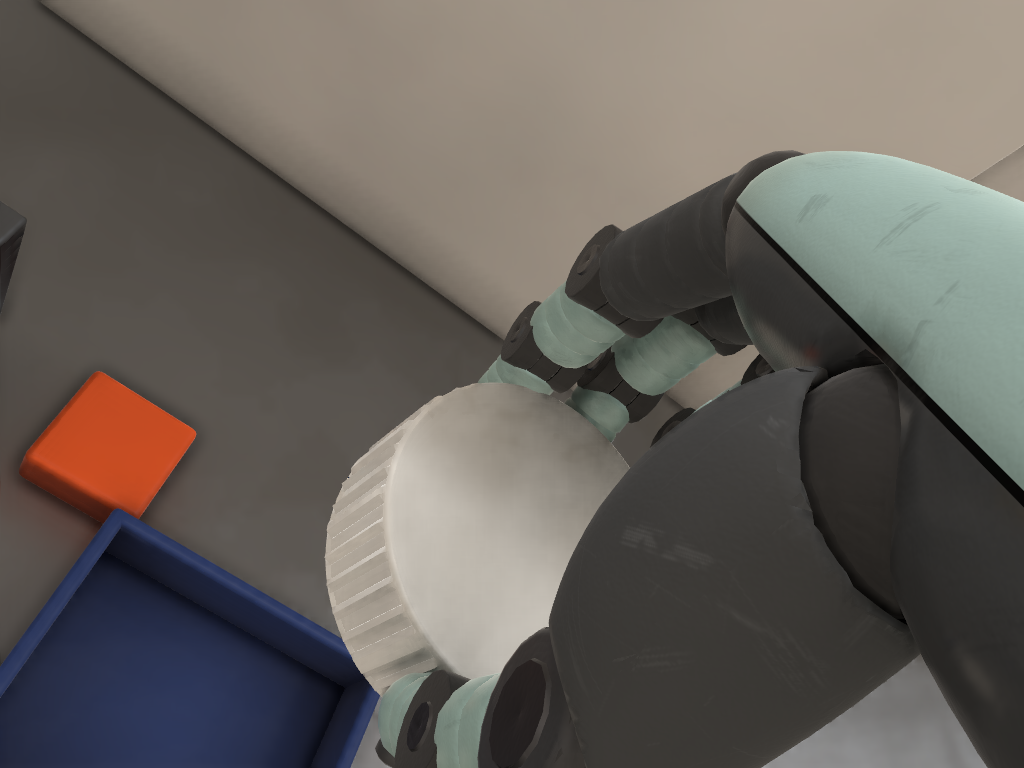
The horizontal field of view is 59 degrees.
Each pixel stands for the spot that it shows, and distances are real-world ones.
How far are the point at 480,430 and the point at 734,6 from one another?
27.8 cm

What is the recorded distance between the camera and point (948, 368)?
0.07m

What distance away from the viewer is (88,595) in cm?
35.9

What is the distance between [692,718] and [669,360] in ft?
0.36

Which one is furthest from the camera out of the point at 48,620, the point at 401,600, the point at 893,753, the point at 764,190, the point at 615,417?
the point at 893,753

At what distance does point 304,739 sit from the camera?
380 millimetres

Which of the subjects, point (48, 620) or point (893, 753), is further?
point (893, 753)

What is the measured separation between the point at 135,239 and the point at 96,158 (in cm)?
4.9

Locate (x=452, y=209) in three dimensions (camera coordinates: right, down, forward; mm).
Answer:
(-33, -96, 494)

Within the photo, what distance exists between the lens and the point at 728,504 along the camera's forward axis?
0.08 m

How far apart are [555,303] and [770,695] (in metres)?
0.10

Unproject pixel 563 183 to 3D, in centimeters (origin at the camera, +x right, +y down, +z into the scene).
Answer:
(2.6, -10.2, 46.1)

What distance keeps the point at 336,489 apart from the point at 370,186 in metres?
0.17

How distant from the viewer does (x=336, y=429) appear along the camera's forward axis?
0.46m

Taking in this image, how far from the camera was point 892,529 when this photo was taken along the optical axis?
0.228 feet

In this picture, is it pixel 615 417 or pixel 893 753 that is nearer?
pixel 615 417

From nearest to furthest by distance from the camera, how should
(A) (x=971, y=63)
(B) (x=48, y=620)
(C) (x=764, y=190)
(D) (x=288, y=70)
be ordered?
(C) (x=764, y=190)
(B) (x=48, y=620)
(A) (x=971, y=63)
(D) (x=288, y=70)

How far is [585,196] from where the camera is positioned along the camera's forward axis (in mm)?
463

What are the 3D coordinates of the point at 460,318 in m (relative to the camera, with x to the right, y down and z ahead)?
(-0.031, -0.040, 0.546)

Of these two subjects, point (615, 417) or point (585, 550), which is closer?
point (585, 550)

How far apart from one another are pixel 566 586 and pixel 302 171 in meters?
0.45

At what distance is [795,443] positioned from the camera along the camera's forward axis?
7.6 cm

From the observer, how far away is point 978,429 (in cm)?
6.3
